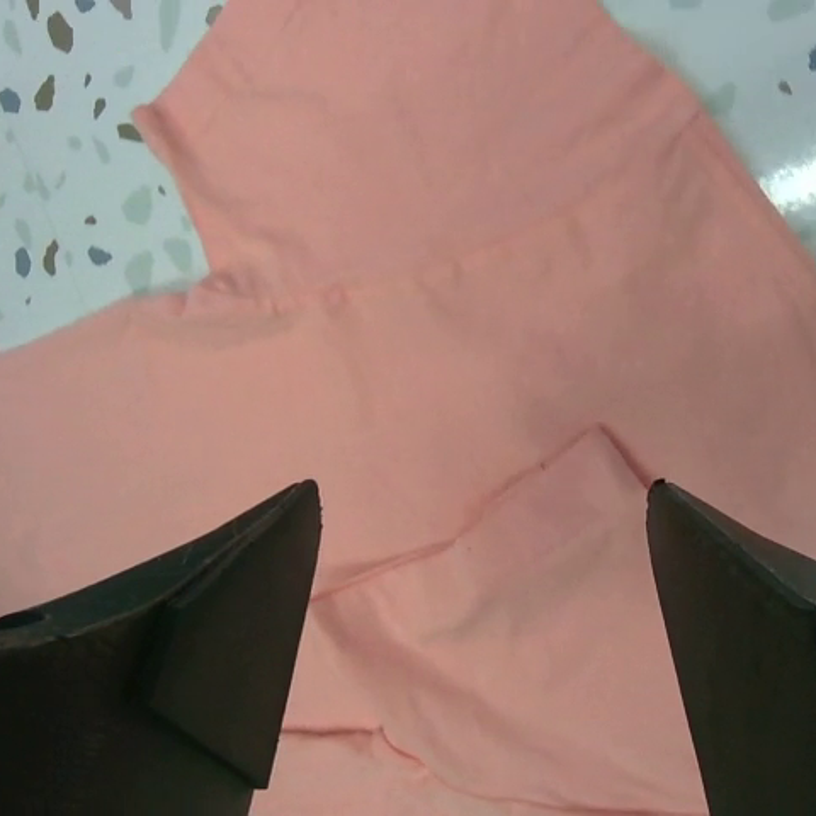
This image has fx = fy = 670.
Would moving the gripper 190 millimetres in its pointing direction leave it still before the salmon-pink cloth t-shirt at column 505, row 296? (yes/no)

No

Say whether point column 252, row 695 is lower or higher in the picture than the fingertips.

Lower

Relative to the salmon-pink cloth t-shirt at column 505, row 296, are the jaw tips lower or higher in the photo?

Lower

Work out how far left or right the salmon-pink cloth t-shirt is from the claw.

Right 8 millimetres

